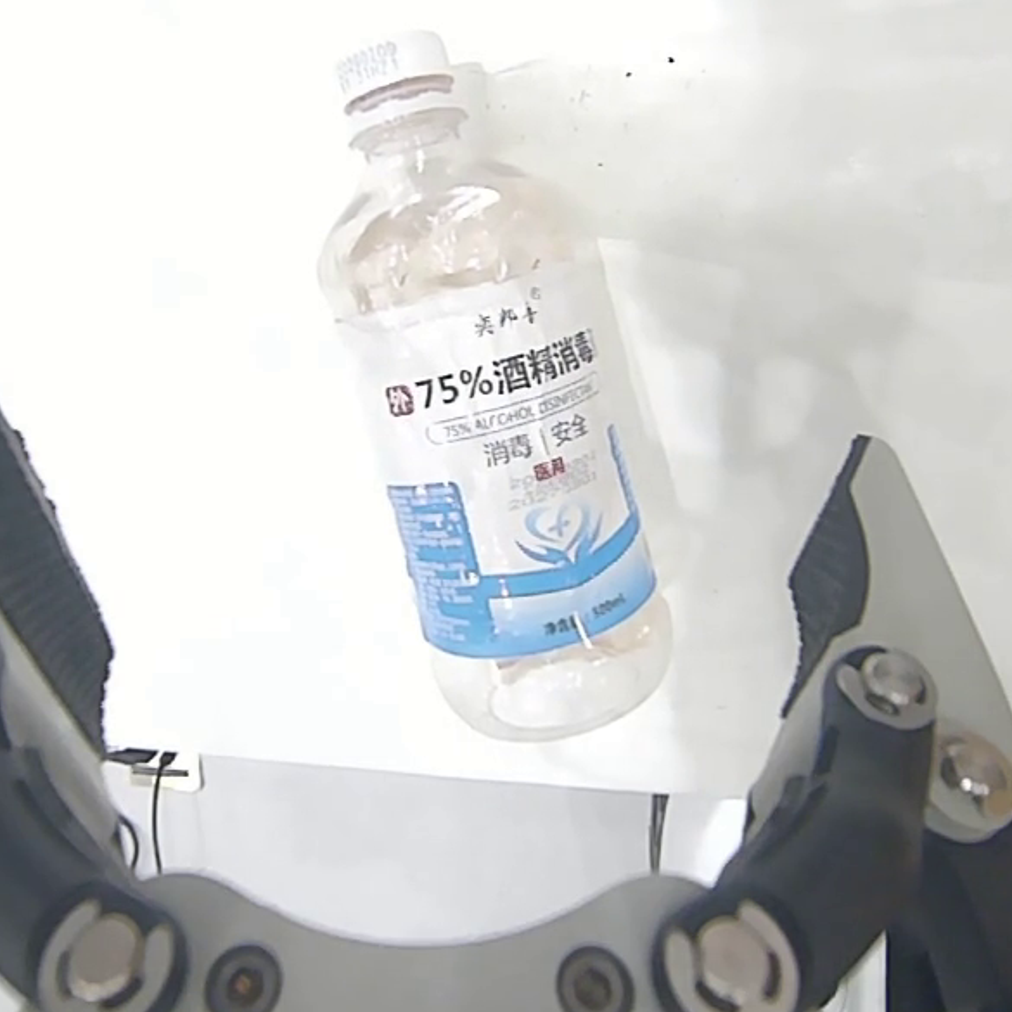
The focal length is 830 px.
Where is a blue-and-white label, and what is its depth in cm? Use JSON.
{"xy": [499, 398], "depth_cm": 18.8}
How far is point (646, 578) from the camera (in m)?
0.213
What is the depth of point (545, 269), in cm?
18.9
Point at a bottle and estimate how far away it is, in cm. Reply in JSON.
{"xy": [461, 279], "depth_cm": 18.6}
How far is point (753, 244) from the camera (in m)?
0.231
